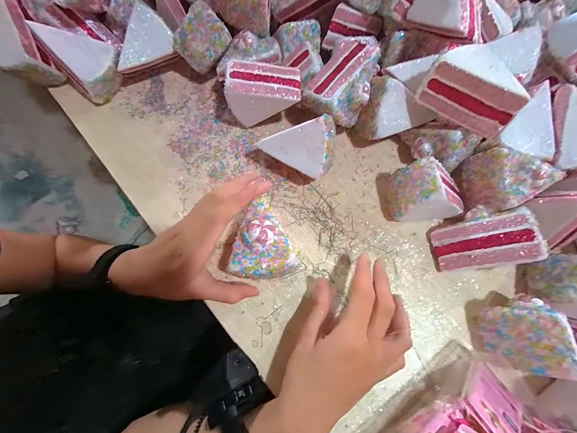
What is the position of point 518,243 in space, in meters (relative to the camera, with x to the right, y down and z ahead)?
(0.219, 0.026, 0.236)

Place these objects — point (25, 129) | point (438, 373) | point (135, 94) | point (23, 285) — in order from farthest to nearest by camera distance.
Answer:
point (25, 129) > point (135, 94) > point (23, 285) > point (438, 373)

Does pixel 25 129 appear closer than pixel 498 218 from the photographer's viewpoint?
No

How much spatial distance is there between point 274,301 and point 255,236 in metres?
0.087

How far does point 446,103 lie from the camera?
25.7 centimetres

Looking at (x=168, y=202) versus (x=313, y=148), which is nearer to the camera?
(x=313, y=148)

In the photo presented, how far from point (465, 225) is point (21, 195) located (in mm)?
1632

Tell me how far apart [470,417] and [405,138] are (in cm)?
29.7

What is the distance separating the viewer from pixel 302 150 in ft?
0.869

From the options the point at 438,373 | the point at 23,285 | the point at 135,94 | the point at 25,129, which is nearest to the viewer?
the point at 438,373

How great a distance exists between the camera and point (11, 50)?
1.023 feet

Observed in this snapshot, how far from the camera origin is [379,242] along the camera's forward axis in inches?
11.35

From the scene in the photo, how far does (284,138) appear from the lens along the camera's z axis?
0.876 ft

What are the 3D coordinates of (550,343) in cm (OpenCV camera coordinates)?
(21.8, 10.5, 20.5)

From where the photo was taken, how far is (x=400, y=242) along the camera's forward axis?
289 mm

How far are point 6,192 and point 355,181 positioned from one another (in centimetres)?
158.9

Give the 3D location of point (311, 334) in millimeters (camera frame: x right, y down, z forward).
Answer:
(21, 107, 223)

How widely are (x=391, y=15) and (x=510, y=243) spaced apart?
0.302 m

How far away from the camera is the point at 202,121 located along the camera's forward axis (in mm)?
339

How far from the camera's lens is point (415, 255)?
0.285m

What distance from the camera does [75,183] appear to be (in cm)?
110.7

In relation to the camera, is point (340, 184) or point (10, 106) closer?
point (340, 184)

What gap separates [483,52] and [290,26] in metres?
0.218
